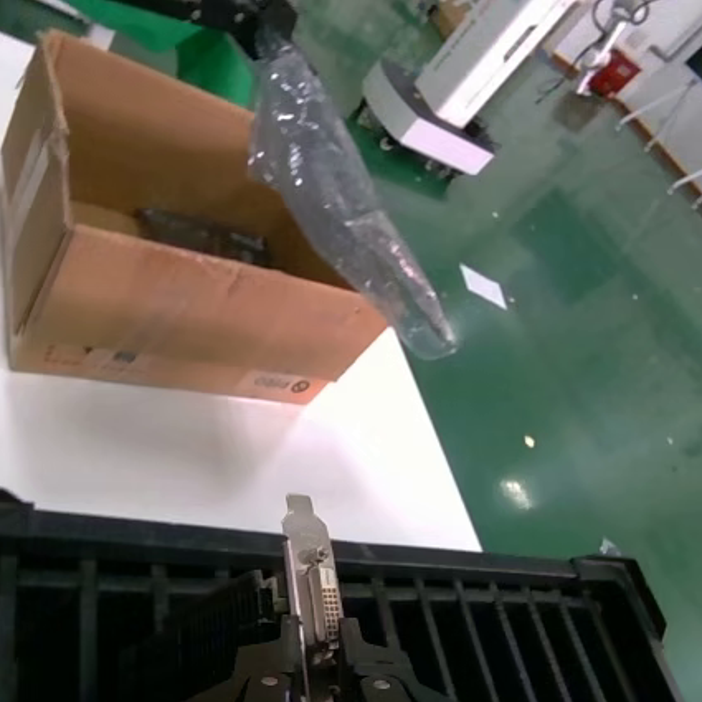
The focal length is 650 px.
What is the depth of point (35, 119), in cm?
52.4
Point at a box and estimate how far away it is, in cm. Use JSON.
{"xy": [109, 137], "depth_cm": 62.8}
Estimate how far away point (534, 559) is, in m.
0.514
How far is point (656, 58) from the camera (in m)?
6.518
